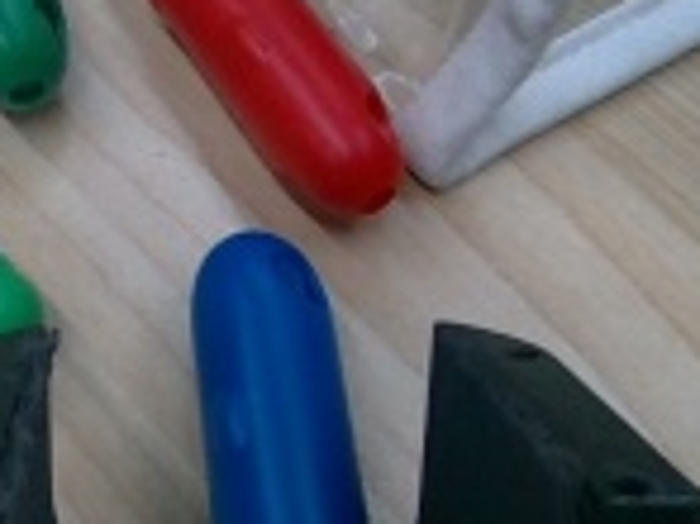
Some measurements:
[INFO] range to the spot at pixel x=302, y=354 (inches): 4.5
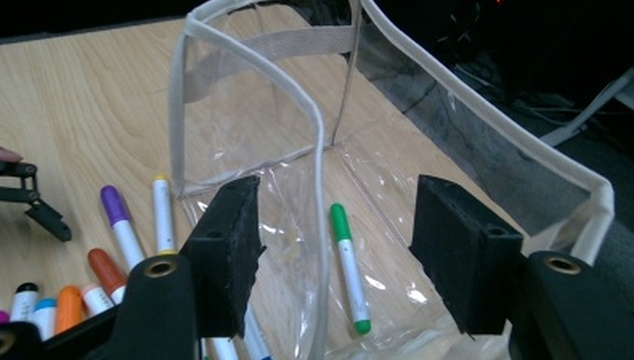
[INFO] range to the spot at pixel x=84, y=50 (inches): 18.1
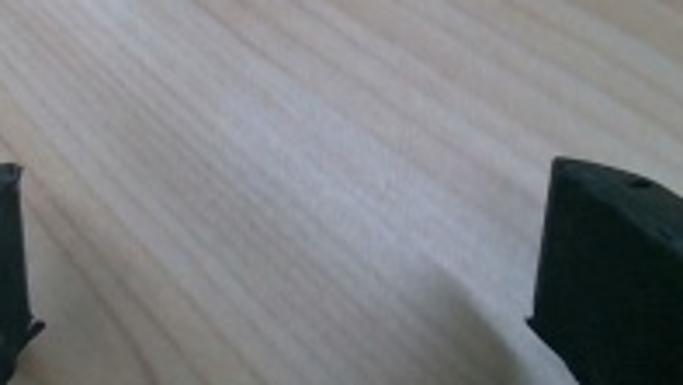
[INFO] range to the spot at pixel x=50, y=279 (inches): 4.2
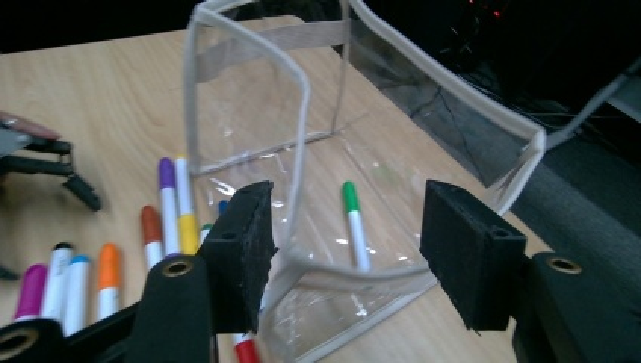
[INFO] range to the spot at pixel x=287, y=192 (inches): 15.6
